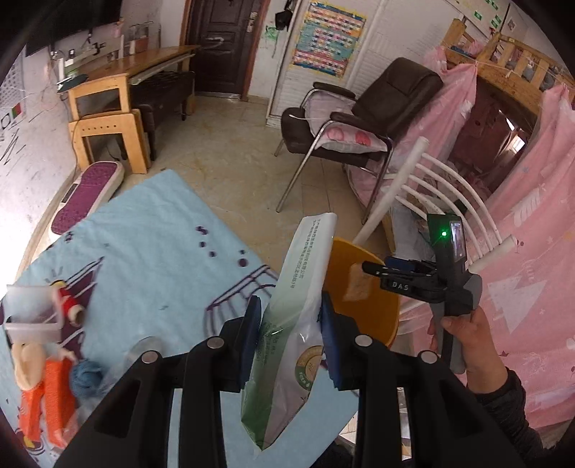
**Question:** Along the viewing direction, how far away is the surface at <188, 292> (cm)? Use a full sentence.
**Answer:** From where the picture was taken, the surface at <188, 292> is about 20.0 centimetres away.

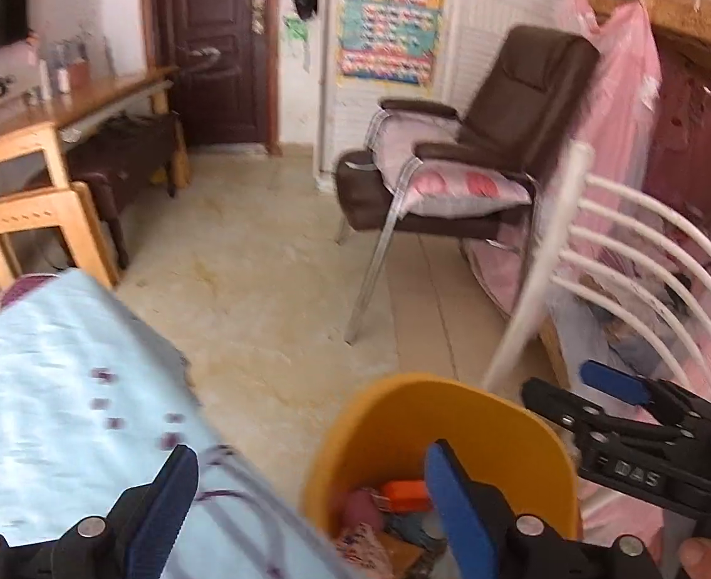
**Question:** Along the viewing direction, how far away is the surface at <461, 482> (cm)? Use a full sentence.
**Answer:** From where the picture was taken, the surface at <461, 482> is about 8.3 centimetres away.

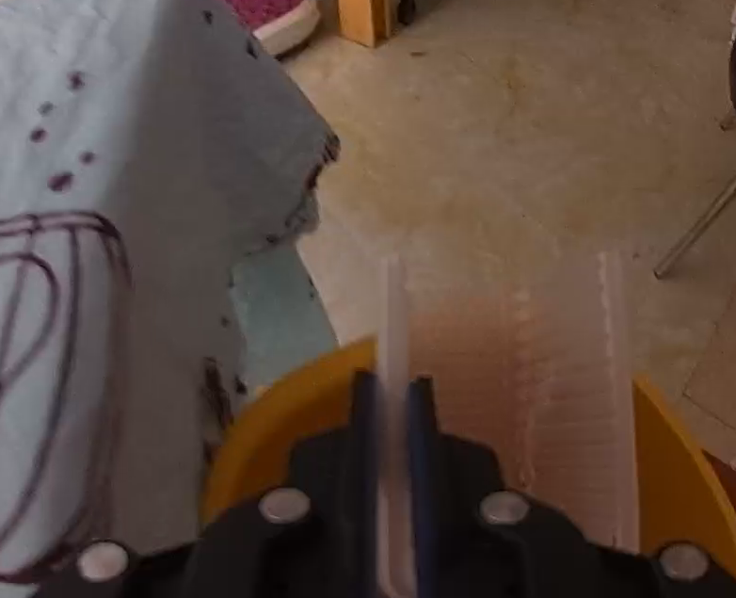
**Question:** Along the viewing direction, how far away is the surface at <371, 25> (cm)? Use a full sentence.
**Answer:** From where the picture was taken, the surface at <371, 25> is about 141.0 centimetres away.

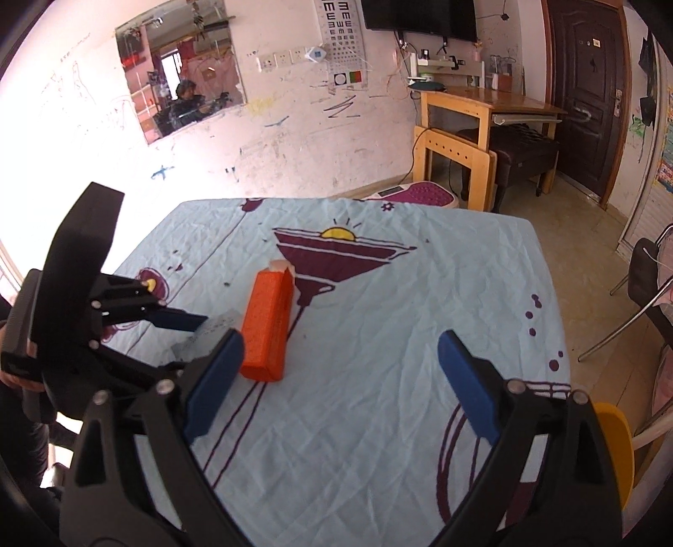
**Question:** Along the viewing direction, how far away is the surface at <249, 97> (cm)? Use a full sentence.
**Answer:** From where the picture was taken, the surface at <249, 97> is about 107.8 centimetres away.

